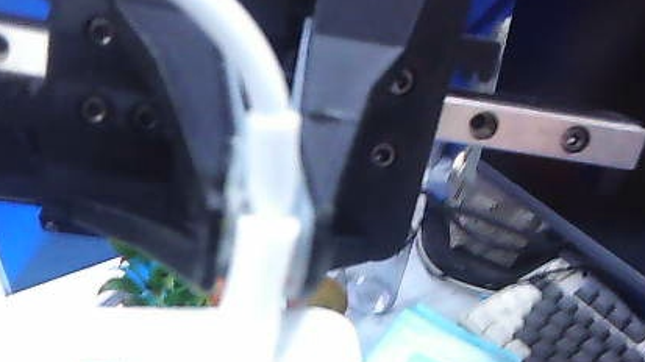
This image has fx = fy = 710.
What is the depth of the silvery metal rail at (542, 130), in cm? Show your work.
Real span: about 1.2 cm
Opposite edges: (538, 156), (546, 108)
Apparent span = sqrt((546 - 538)^2 + (156 - 108)^2) = 49 px
Distance from the camera = focal length * real span / apparent span = 710 * 1.2 / 49 = 17.4 cm
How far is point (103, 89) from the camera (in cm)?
14.8
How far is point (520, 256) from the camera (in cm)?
76.6
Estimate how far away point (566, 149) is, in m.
0.172
